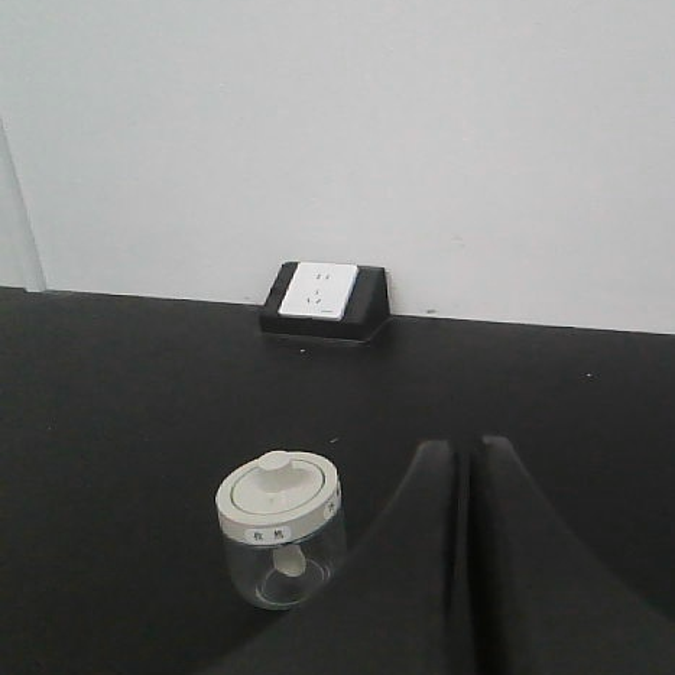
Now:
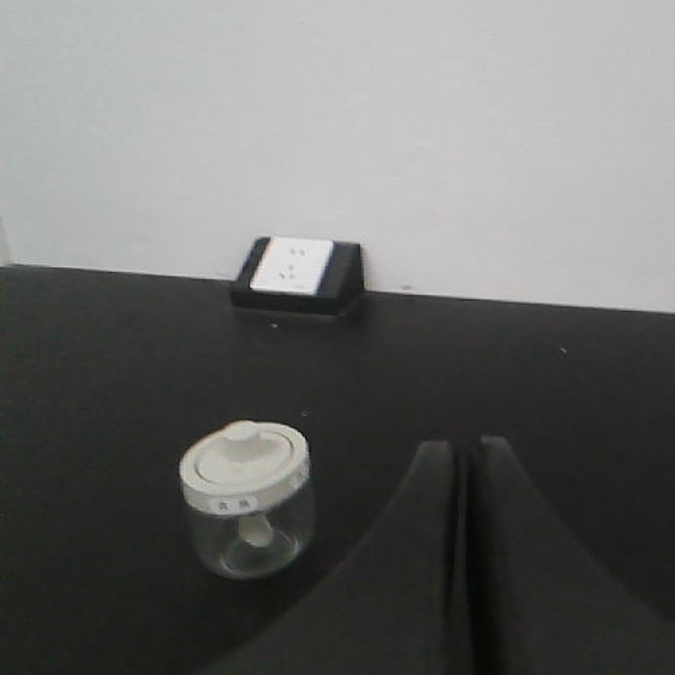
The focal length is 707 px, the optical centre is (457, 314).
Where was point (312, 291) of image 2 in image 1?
[339, 316]
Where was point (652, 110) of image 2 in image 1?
[672, 136]
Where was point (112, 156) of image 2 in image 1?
[143, 186]
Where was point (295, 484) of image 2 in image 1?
[327, 515]
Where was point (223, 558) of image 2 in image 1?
[258, 588]
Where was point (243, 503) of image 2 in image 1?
[277, 534]
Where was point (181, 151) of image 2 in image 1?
[210, 180]
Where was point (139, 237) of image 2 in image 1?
[169, 264]
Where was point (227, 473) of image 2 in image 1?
[262, 503]
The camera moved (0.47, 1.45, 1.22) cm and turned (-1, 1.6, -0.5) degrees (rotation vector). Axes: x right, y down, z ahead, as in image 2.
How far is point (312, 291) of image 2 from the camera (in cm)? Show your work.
Same point in image 1: (339, 316)
Lens distortion: small
Corrected for the turn = (339, 316) rotated by (1, -1.6, 0.5) degrees = (319, 303)
Disparity in y = 303 - 291 = 12 px
Pixels from centre = 303 - 314 = -11 px
Depth = (focal length * move down - pixels from centre * move ahead) / disparity = (707 * 1.45 - (-11) * 1.22) / 12 = (1025.15 - (-13.42)) / 12 = 1038.57 / 12 = 86.5 cm
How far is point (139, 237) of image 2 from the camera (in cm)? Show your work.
Same point in image 1: (169, 264)
Lens distortion: small
Corrected for the turn = (169, 264) rotated by (1, -1.6, 0.5) degrees = (146, 248)
Disparity in y = 248 - 237 = 11 px
Pixels from centre = 248 - 314 = -66 px
Depth = (focal length * move down - pixels from centre * move ahead) / disparity = (707 * 1.45 - (-66) * 1.22) / 11 = (1025.15 - (-80.52)) / 11 = 1105.67 / 11 = 100.5 cm
